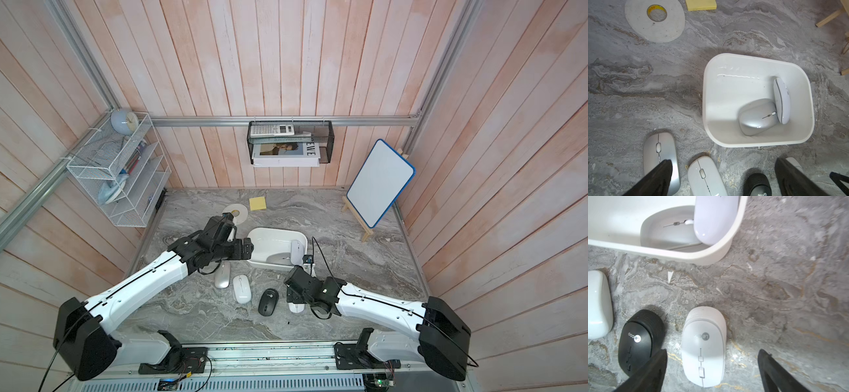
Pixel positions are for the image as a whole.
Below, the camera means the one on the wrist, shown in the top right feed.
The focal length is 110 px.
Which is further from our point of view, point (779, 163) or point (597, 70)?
point (597, 70)

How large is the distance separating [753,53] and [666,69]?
0.736 feet

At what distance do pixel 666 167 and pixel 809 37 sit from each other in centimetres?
50.0

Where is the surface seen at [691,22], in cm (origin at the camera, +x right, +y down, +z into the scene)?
(-6.7, -17.5, 28.1)

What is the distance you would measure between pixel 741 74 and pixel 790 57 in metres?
0.175

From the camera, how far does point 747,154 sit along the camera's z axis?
0.835ft

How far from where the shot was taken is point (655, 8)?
0.865ft

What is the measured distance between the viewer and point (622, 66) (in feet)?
0.775

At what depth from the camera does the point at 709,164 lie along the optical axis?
0.716 feet

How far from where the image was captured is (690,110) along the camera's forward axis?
24.7 cm

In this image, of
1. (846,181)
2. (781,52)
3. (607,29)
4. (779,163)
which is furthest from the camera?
(781,52)

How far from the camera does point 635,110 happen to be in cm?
22.7

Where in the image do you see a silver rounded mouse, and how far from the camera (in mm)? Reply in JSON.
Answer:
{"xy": [757, 117], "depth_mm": 253}

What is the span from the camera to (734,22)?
306mm

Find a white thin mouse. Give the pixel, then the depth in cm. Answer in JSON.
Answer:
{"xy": [781, 100], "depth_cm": 26.2}

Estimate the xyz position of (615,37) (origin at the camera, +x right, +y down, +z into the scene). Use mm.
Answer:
(-215, -118, 242)

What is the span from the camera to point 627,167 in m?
0.208

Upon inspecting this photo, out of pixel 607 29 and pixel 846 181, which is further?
pixel 607 29

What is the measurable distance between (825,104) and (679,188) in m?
0.449
